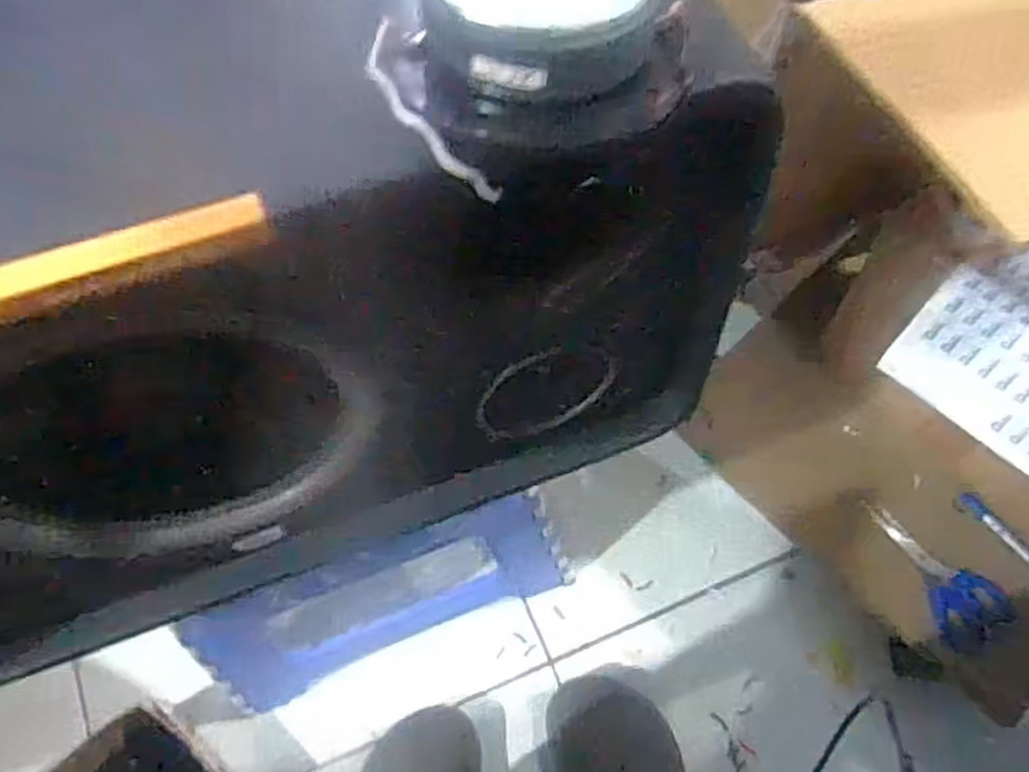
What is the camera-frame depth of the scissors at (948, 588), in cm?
71.0
